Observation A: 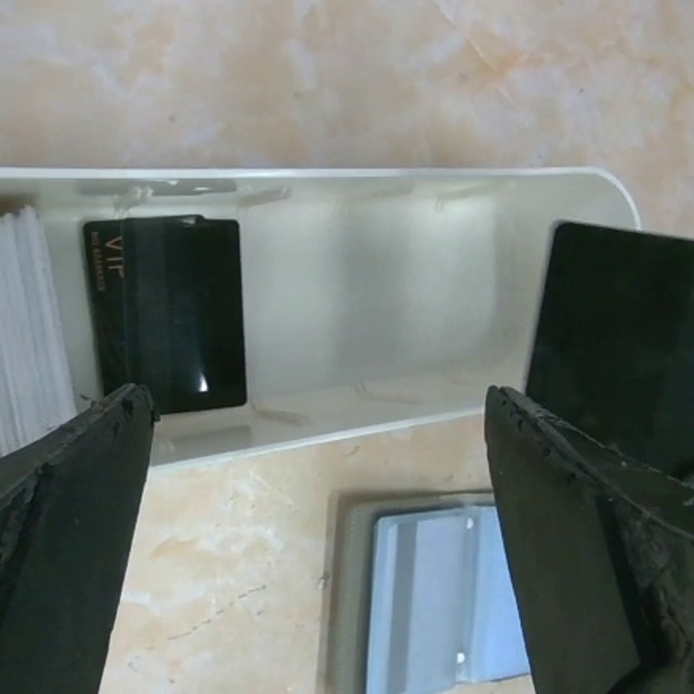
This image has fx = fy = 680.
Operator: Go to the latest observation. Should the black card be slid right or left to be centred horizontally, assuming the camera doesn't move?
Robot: right
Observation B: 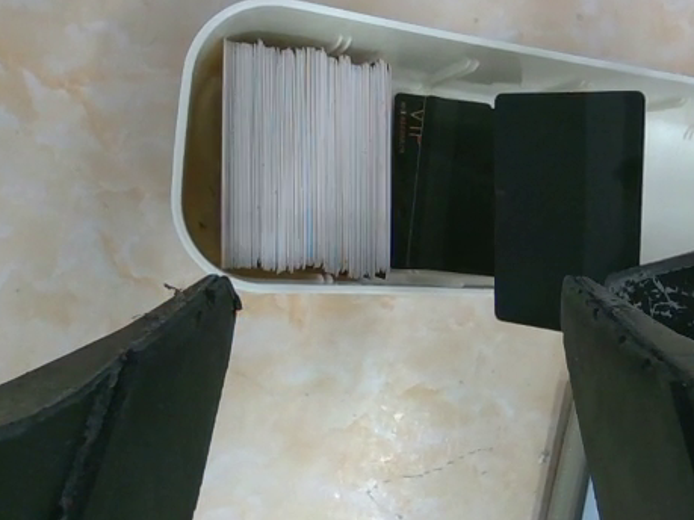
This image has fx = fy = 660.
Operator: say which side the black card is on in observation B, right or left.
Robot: right
